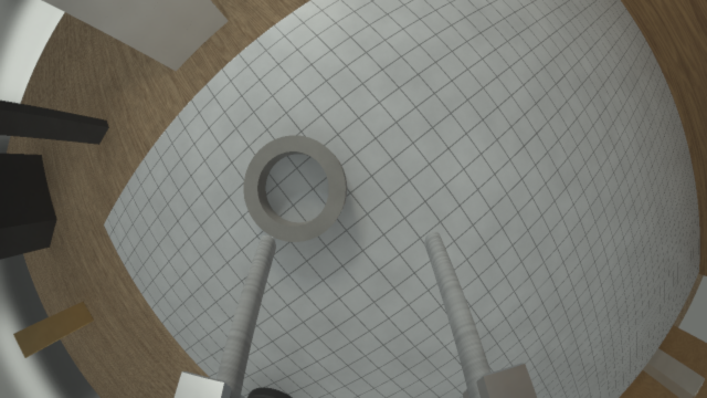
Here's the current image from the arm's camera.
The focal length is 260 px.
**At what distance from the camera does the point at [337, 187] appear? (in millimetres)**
roughly 253 mm

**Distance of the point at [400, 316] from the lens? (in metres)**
roughly 0.284 m

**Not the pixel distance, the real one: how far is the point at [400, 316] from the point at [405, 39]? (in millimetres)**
roughly 332 mm

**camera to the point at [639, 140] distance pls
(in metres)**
roughly 0.250 m

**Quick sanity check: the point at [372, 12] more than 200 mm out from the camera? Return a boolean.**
true

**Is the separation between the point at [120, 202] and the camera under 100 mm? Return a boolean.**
false

